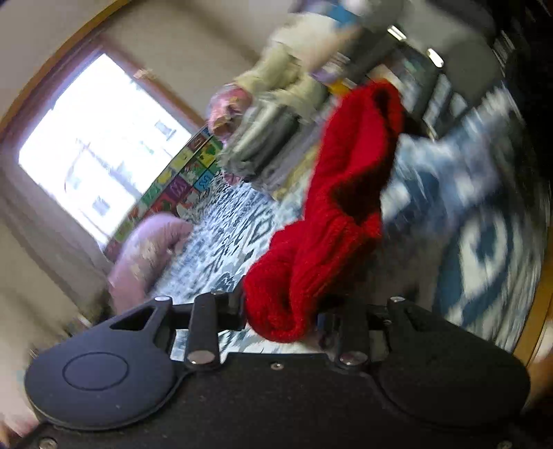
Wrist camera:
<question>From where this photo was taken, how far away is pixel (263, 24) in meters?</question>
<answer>I'd say 1.48m.</answer>
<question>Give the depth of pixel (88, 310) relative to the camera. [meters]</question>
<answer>I'd say 1.42m.</answer>
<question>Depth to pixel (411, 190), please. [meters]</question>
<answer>Close to 0.29m.</answer>
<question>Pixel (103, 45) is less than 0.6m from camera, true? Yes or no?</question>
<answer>no</answer>
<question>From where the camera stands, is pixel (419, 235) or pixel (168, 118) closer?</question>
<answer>Going with pixel (419, 235).</answer>
